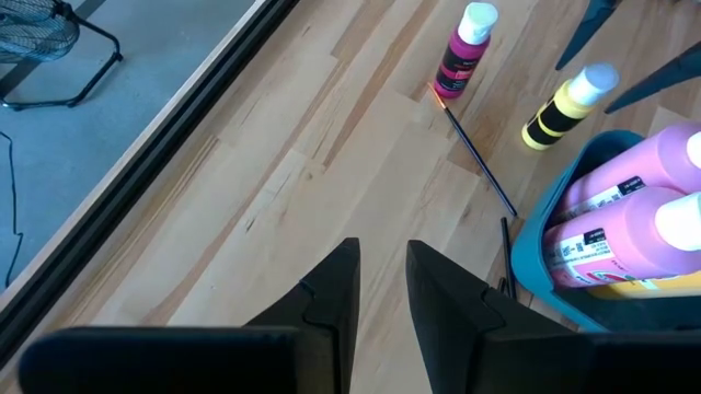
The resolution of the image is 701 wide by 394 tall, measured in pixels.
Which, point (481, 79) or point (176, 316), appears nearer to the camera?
point (176, 316)

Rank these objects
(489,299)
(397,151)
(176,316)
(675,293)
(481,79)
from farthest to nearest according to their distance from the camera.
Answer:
(481,79), (397,151), (176,316), (675,293), (489,299)

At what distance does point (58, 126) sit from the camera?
1.31m

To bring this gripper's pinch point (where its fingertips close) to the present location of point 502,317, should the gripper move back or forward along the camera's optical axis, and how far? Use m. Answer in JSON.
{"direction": "back", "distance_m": 0.048}

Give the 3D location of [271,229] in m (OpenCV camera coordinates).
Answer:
(-0.076, 0.027, 0.329)

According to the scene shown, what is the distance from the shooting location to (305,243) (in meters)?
0.33

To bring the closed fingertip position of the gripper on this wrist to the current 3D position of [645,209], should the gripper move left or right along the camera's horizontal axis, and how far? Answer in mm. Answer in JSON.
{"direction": "right", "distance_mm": 150}

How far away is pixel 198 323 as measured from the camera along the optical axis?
0.30 meters

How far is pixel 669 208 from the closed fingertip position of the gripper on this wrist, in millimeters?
172

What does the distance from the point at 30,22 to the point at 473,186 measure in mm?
1477

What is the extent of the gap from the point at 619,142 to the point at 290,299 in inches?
12.45

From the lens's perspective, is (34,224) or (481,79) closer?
(481,79)

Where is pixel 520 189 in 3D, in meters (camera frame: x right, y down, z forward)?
(0.164, -0.010, 0.345)

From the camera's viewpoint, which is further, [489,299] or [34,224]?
[34,224]

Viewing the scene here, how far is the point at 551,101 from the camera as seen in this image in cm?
30.6

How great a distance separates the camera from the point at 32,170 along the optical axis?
1.26m

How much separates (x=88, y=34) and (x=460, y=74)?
1.71 m

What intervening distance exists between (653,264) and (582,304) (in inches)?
5.52

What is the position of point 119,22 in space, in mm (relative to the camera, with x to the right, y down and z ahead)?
(-970, -740, 1462)

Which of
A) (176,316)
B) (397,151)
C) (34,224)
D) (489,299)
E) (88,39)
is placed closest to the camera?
(489,299)

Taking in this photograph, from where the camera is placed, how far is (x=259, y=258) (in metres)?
0.32

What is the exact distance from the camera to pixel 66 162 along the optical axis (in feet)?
4.16

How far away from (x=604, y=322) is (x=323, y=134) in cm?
30.7

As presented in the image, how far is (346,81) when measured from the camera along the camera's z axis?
380 millimetres

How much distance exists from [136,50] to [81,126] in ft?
1.22

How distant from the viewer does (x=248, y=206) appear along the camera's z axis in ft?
1.10

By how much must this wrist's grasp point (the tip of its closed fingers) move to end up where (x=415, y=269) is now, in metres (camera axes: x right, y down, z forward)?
(0.006, -0.001, -0.019)
